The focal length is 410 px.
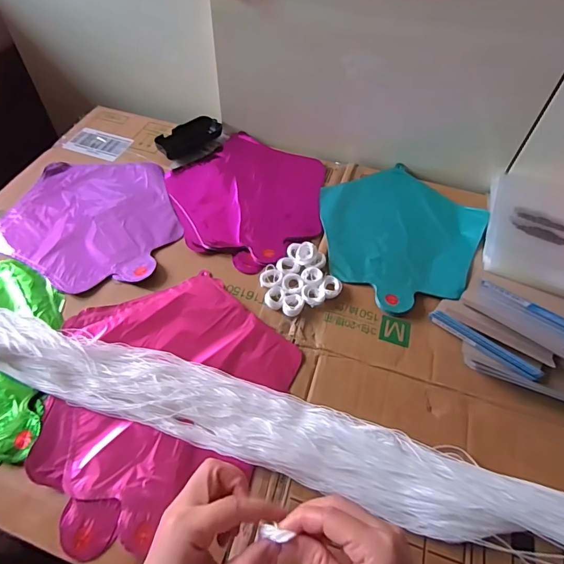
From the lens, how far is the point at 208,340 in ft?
1.55

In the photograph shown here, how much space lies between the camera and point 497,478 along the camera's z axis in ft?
1.28

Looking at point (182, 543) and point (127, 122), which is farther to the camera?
point (127, 122)

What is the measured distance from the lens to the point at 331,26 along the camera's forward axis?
621 millimetres

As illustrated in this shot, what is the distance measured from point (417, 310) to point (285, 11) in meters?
0.49

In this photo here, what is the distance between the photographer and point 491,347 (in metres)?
0.45

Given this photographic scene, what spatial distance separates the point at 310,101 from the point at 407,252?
32.1cm

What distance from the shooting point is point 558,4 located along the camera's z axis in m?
0.52

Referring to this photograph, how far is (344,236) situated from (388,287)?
96 mm

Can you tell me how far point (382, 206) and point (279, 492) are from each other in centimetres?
39.6

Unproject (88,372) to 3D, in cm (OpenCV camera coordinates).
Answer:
(-19.6, 8.7, 42.8)

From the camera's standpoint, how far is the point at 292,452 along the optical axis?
0.40m

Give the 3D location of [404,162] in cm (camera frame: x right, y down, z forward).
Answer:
(20.8, -20.9, 69.1)

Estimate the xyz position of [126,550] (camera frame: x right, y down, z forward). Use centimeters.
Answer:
(-13.0, 21.9, 37.1)

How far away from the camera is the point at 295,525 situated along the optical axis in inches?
11.74

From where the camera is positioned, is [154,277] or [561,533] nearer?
[561,533]

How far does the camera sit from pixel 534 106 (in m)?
0.59

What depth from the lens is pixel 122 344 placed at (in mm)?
456

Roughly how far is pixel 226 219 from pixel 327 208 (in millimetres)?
147

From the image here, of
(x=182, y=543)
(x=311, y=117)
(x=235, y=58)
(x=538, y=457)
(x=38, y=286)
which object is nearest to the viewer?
(x=182, y=543)

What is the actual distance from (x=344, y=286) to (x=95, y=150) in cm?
47.6

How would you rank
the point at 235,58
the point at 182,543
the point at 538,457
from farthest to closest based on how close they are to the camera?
the point at 235,58 → the point at 538,457 → the point at 182,543

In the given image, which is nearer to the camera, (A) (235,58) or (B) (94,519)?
(B) (94,519)
